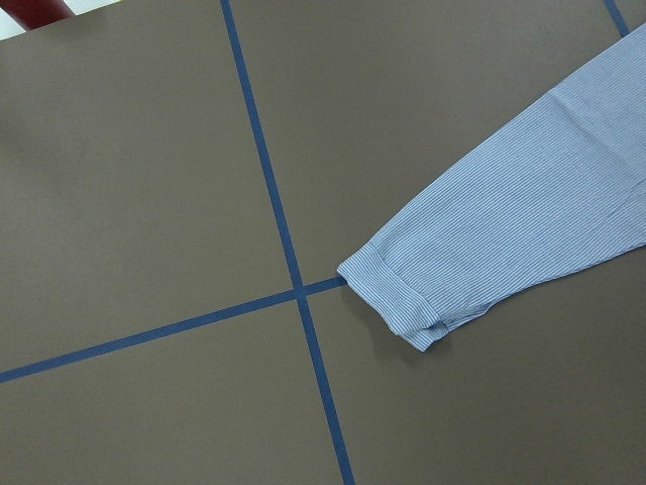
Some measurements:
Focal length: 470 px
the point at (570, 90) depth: 477 millimetres
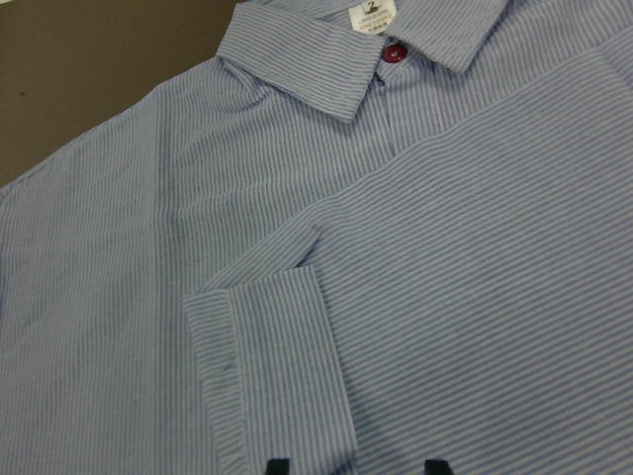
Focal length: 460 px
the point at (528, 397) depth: 166 millimetres
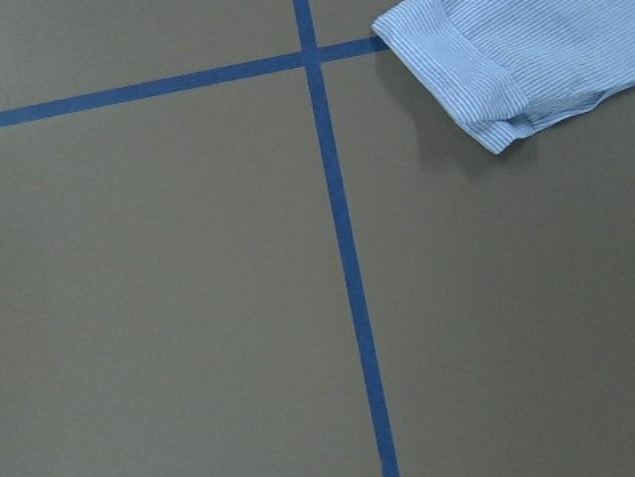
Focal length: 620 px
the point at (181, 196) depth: 388 millimetres
